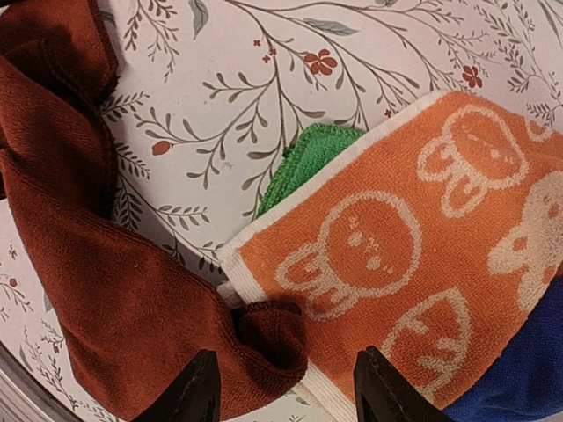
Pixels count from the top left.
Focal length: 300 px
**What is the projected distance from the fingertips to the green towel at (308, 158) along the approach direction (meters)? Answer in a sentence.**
The approach-axis offset between the TCP and the green towel at (308, 158) is 0.069 m.

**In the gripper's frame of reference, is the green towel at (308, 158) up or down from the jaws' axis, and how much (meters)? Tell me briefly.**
Go 0.051 m up.

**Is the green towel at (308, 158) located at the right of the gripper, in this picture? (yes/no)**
Yes.

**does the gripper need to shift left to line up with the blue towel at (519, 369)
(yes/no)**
No.

